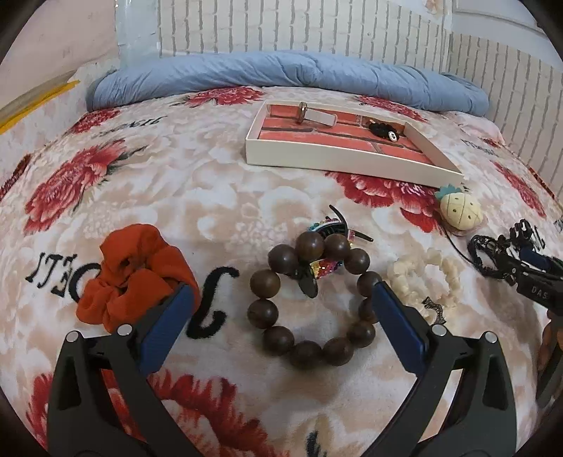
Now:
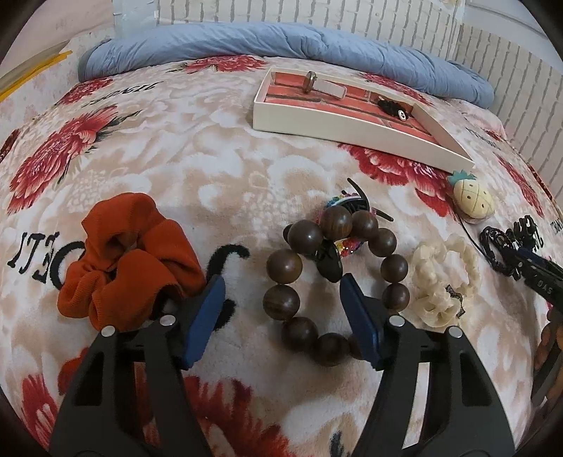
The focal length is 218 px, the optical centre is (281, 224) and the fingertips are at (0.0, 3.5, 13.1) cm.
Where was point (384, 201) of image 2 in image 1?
[366, 223]
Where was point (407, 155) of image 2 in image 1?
[394, 176]
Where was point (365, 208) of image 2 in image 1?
[343, 231]
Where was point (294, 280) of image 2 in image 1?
[273, 295]
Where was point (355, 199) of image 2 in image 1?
[335, 223]
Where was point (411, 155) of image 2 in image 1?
[397, 176]
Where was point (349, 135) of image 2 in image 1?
[335, 163]
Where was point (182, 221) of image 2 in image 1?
[183, 247]
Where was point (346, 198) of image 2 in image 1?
[326, 223]
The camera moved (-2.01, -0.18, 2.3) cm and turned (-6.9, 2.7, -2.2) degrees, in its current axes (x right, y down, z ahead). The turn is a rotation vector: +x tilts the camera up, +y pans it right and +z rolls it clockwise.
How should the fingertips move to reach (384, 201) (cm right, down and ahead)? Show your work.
Same point in image 1: (366, 223)
Lens distortion: too large to triangulate
Depth by eye ≈ 18.7 cm
Right of the camera ≈ 9.7 cm
Down from the camera ≈ -2.1 cm
From the fingertips = (right, down, depth) - fingertips = (9.7, -2.1, 18.7) - (0.0, 3.5, 13.1) = (9.7, -5.6, 5.6) cm
Between the fingers? no
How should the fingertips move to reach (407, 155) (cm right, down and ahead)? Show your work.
Same point in image 1: (394, 176)
Lens distortion: too large to triangulate
Depth by eye ≈ 23.7 cm
Right of the camera ≈ 16.3 cm
Down from the camera ≈ -8.8 cm
From the fingertips = (right, down, depth) - fingertips = (16.3, -8.8, 23.7) - (0.0, 3.5, 13.1) = (16.3, -12.3, 10.6) cm
Between the fingers? no
